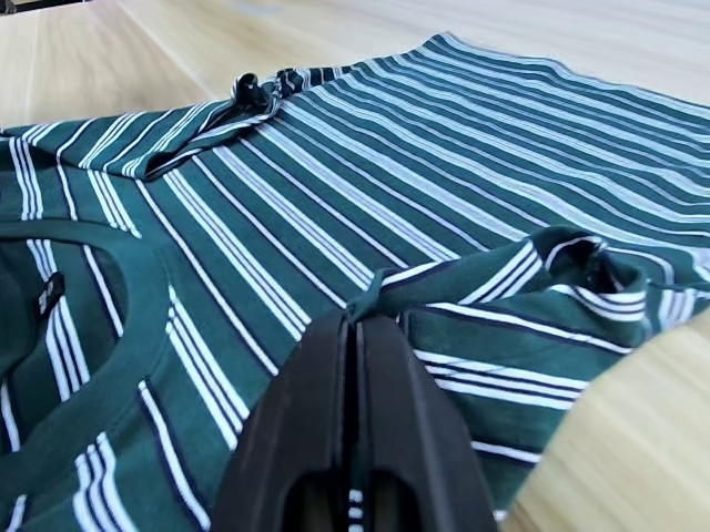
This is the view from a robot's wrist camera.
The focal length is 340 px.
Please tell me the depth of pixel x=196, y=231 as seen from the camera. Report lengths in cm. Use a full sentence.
The camera sees pixel x=196, y=231 at a depth of 16.7 cm.
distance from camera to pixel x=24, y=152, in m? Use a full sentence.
The z-distance from the camera to pixel x=24, y=152 is 0.207 m.
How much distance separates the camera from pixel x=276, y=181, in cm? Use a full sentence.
The depth of pixel x=276, y=181 is 19.6 cm.
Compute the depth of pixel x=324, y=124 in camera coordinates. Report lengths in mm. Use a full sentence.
The camera sees pixel x=324, y=124 at a depth of 247 mm.
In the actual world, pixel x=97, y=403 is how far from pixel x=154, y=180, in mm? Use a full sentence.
Between pixel x=97, y=403 and pixel x=154, y=180, the distance is 143 mm.
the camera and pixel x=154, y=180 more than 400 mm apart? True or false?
False
